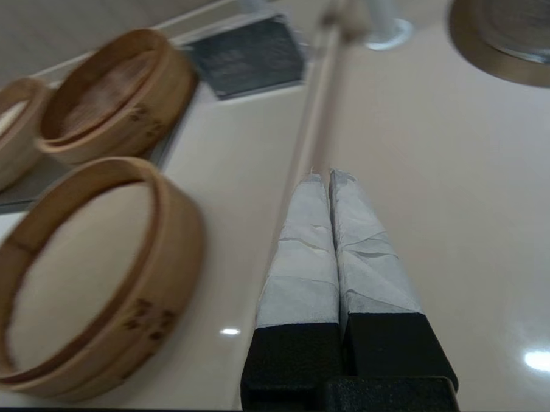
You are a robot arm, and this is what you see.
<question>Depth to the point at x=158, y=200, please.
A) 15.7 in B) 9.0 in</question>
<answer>A) 15.7 in</answer>
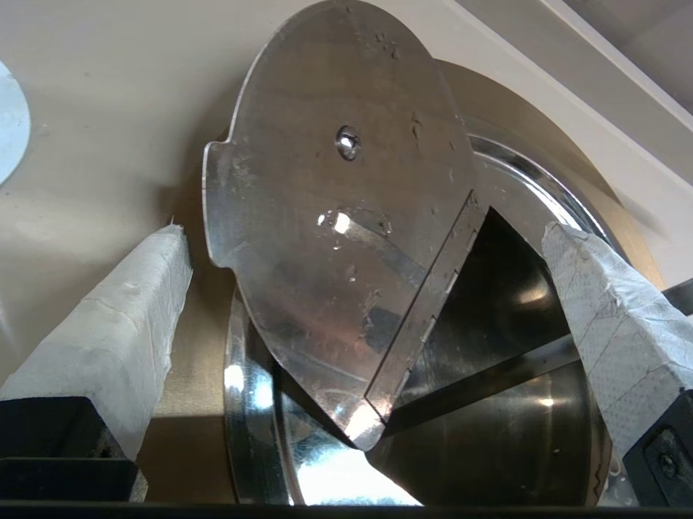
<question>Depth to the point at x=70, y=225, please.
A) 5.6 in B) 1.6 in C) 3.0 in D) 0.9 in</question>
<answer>A) 5.6 in</answer>
